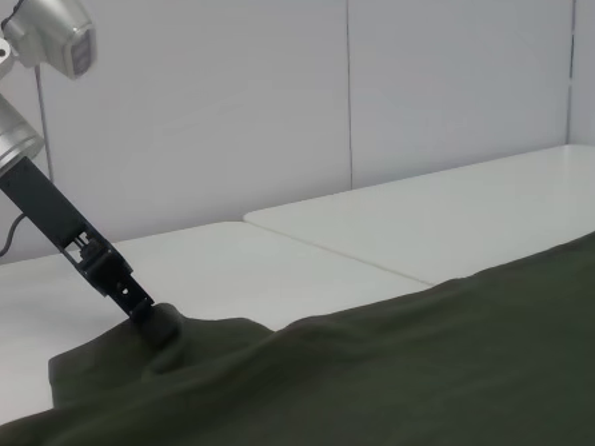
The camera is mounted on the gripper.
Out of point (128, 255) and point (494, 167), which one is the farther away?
point (494, 167)
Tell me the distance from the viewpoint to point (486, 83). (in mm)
1151
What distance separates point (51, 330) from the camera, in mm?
610
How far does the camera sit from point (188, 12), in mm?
874
